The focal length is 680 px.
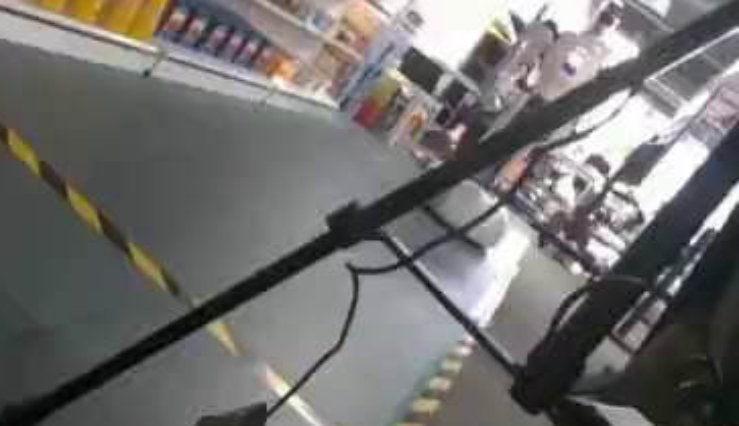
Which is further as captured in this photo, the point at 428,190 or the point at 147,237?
the point at 147,237

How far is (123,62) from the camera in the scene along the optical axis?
7.887 ft

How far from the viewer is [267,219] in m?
2.12

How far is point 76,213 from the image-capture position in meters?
1.37

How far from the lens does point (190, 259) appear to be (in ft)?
4.98

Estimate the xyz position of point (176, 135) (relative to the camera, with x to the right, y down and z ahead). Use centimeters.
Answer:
(-62.7, -24.9, 223.2)

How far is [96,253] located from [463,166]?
2.987 ft

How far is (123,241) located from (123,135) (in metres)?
0.62

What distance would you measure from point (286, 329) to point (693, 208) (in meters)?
1.11

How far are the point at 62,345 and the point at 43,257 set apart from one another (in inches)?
9.20

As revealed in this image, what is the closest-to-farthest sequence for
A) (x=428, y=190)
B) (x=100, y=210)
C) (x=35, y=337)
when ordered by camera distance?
1. (x=428, y=190)
2. (x=35, y=337)
3. (x=100, y=210)

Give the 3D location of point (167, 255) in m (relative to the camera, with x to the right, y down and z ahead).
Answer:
(-0.433, 0.093, 1.463)

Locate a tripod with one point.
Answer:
(493, 145)

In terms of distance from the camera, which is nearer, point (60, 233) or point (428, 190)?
point (428, 190)

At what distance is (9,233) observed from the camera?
116.1cm

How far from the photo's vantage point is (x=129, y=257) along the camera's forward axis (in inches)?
53.09

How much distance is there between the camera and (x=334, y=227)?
64.1 cm

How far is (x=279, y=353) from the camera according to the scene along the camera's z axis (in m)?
1.40
